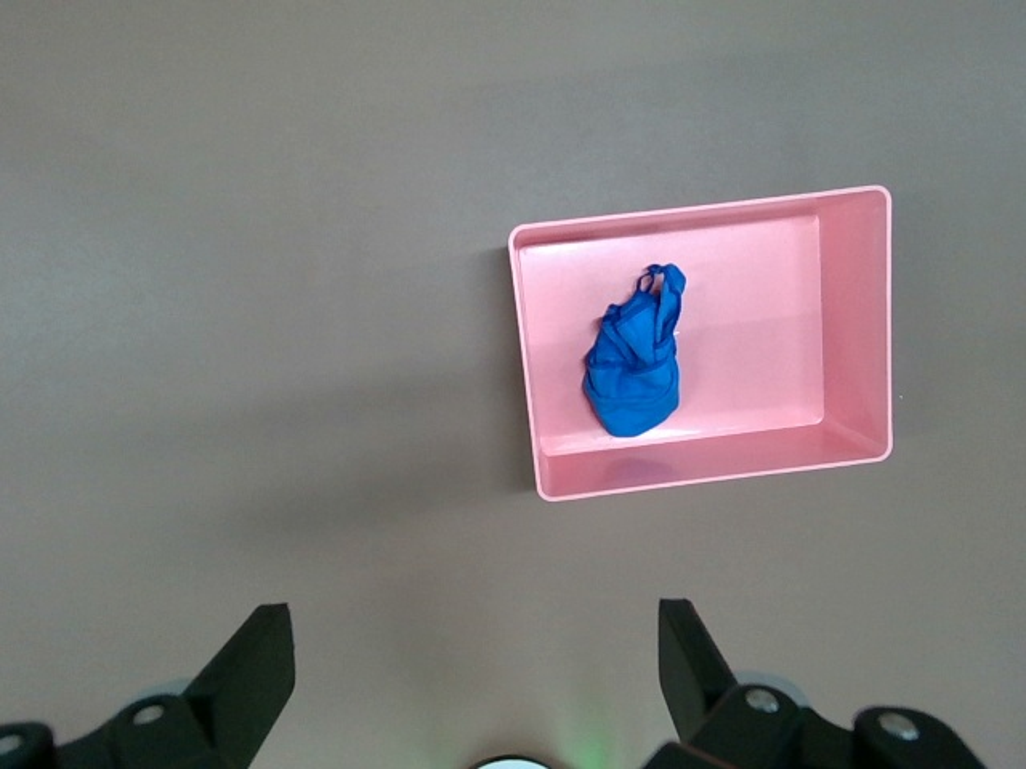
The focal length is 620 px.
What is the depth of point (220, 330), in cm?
61.0
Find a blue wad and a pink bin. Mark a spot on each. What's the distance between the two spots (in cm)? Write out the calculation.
Blue wad: pixel (637, 366), depth ≈ 59.2 cm
Pink bin: pixel (850, 343), depth ≈ 57.9 cm
Gap across the image ≈ 20.0 cm
Depth gap = 59.2 - 57.9 = 1.3 cm
Total distance = √(gap across the image² + depth gap²) = √(20.0² + 1.3²) = 20.0 cm
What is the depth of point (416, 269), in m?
0.60
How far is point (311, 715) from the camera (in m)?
0.69
